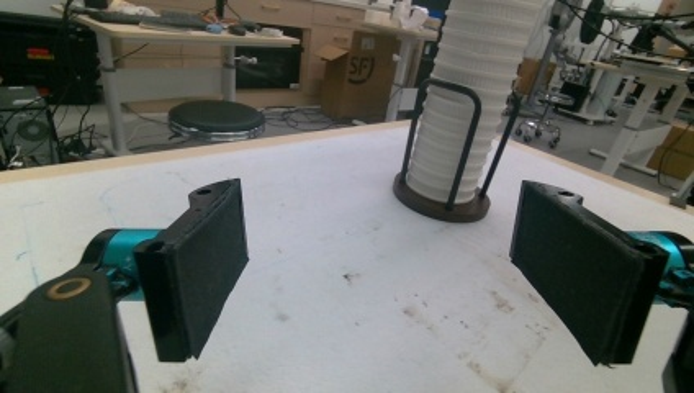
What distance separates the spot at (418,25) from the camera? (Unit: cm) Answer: roughly 221 centimetres
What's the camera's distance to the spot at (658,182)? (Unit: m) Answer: roughly 2.61 metres
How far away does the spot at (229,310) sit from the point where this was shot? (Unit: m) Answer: roughly 0.22 metres
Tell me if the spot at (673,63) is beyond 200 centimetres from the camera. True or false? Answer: false
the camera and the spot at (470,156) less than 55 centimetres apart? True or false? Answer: true
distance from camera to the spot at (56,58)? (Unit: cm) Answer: roughly 208 centimetres
